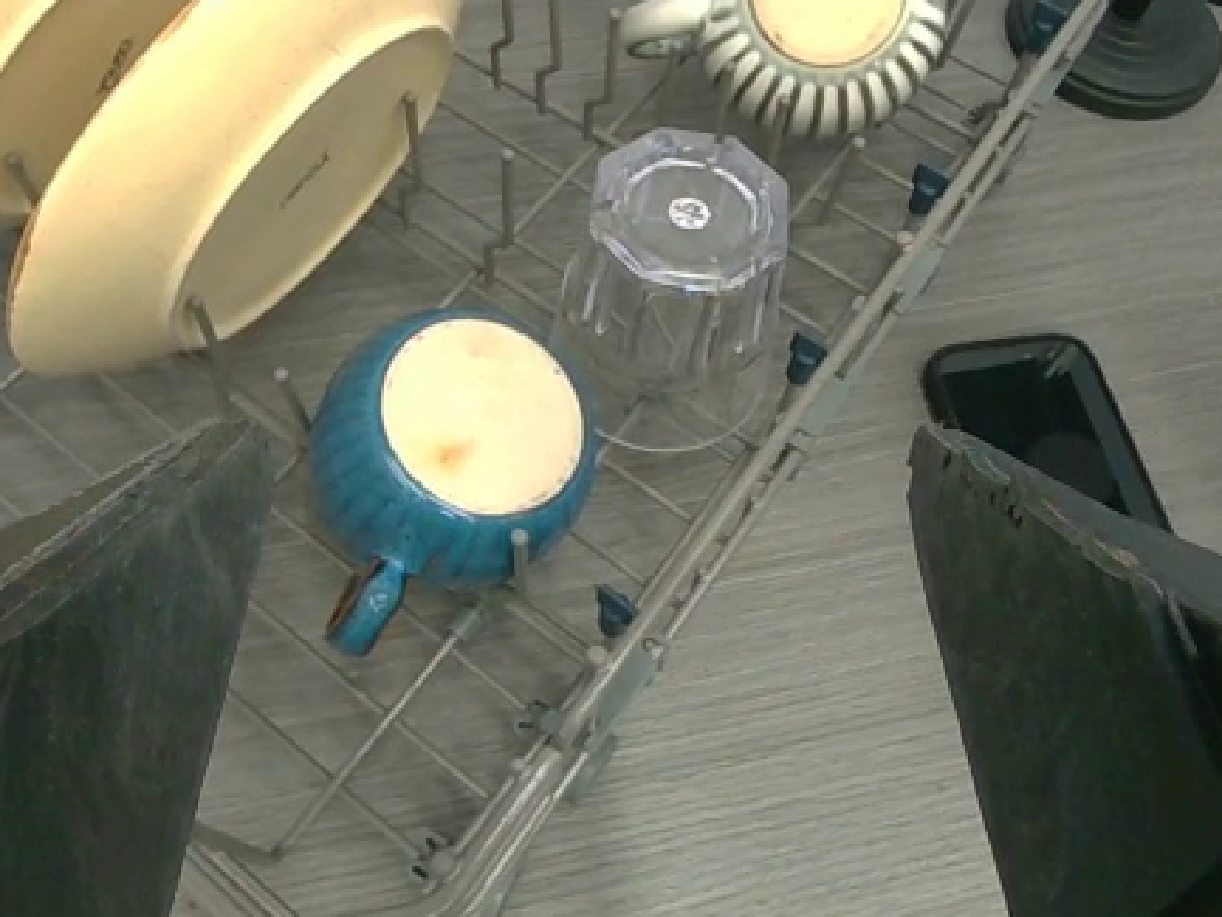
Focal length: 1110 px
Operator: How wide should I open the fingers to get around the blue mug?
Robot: About 8.5 cm.
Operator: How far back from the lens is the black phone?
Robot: About 45.9 cm.
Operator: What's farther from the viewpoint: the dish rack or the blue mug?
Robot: The dish rack.
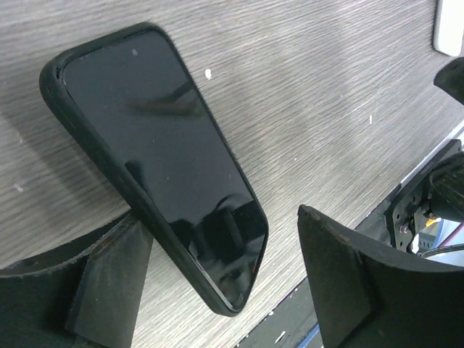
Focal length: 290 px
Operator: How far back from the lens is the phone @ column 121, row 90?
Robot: About 11.9 cm.
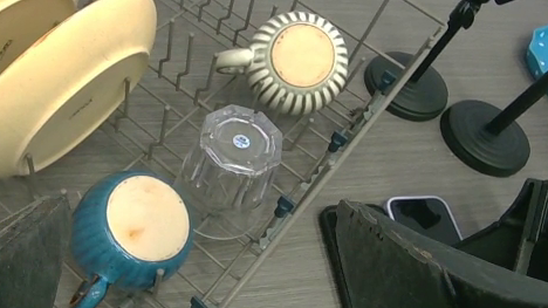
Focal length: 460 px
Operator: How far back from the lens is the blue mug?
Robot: About 30.1 cm.
